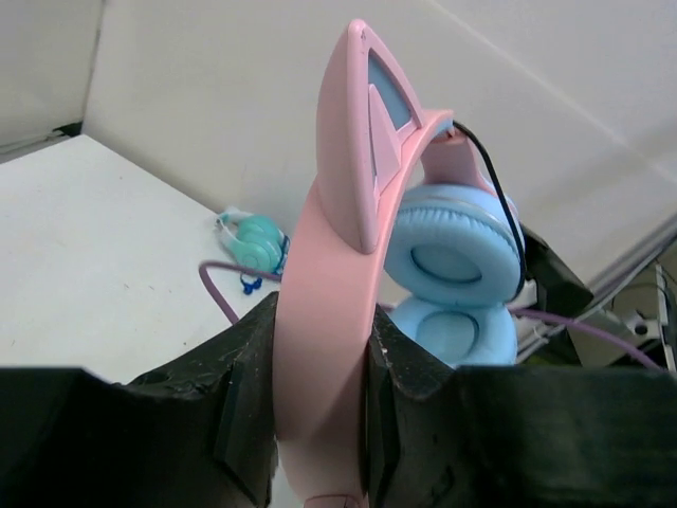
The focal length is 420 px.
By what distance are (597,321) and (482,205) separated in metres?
0.781

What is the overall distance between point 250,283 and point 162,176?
326mm

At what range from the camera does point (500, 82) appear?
2.165ft

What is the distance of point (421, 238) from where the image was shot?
22.6 cm

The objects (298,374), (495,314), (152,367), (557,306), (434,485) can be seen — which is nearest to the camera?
(434,485)

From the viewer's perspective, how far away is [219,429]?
75mm

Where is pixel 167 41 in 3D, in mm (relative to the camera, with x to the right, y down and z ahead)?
(-308, -389, 742)

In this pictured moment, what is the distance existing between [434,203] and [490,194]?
3.1 centimetres

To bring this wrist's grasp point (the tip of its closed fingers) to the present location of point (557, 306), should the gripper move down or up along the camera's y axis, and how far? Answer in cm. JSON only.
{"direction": "down", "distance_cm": 4.0}

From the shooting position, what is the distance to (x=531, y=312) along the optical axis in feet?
1.543

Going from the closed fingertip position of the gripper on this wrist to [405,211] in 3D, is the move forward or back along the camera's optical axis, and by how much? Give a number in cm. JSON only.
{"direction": "forward", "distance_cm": 8.0}

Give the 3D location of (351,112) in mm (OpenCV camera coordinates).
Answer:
(3, -34, 98)

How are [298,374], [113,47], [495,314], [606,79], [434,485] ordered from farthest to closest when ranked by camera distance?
[113,47] → [606,79] → [495,314] → [298,374] → [434,485]

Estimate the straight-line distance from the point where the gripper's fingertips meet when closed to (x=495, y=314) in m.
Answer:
0.140

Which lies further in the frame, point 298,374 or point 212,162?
point 212,162

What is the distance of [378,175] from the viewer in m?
0.117

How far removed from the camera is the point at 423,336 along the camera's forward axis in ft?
0.835

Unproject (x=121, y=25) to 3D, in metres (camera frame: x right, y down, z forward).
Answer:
(-0.396, -0.422, 0.747)

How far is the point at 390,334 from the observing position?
0.340 ft

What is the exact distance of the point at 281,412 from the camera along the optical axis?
11.7 centimetres

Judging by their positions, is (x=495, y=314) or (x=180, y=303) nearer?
(x=495, y=314)

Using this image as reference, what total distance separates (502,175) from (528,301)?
1.076ft

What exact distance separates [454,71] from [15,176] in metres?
0.744

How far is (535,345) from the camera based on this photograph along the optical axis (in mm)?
832

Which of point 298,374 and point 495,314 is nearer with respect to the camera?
point 298,374

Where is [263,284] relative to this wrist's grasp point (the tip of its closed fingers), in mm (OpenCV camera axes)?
(-139, 35, 662)

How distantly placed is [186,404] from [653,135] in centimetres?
81.5
